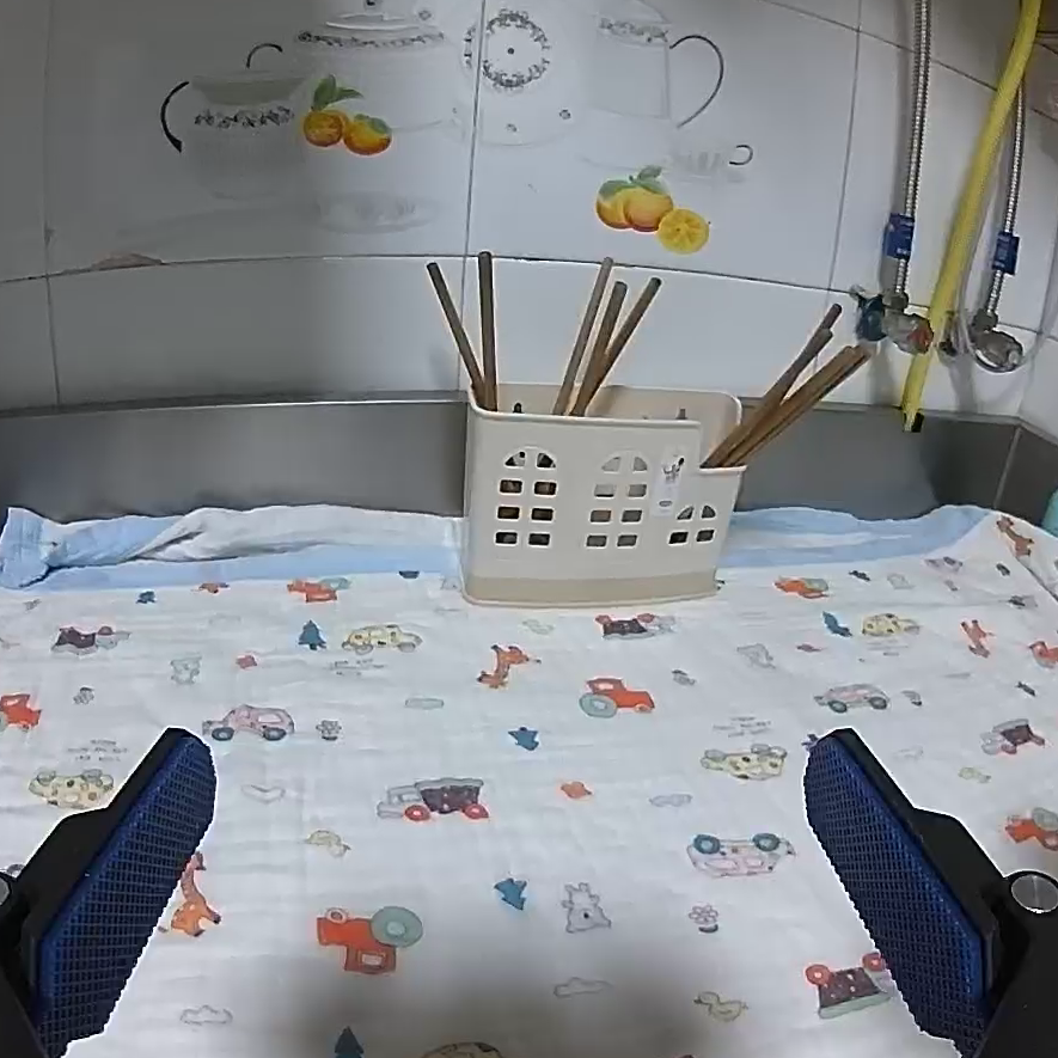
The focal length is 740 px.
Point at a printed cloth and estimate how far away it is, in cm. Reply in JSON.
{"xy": [511, 933], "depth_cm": 28.7}
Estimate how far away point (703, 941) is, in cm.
28.5
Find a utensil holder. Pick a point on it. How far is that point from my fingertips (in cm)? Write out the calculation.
Where the fingertips would meet: pixel (507, 719), depth ≈ 13.1 cm
Utensil holder: pixel (604, 506), depth ≈ 48.9 cm
Ahead = object depth - fingertip depth = 48.9 - 13.1 = 35.8 cm
Right of the fingertips ≈ 6.4 cm
Down from the fingertips ≈ -4.9 cm
Straight-line distance = √(ahead² + right² + down²) = √(35.8² + 6.4² + (-4.9)²) = 36.7 cm
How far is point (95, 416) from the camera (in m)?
0.499
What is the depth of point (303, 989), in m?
0.250
